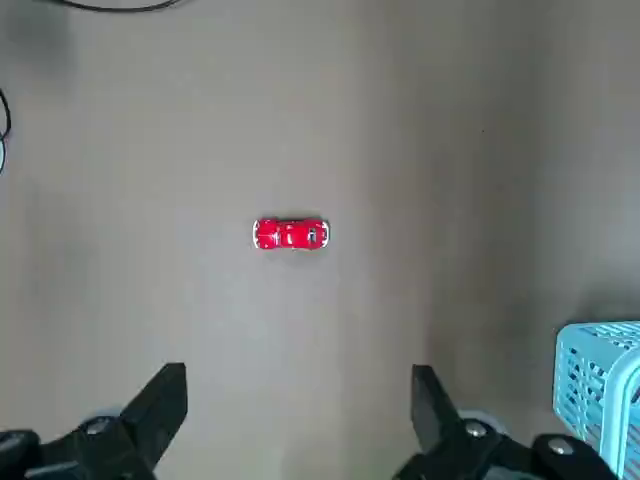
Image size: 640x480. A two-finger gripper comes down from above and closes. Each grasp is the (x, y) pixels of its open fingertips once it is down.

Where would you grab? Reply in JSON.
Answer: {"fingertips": [[290, 251], [291, 214]]}

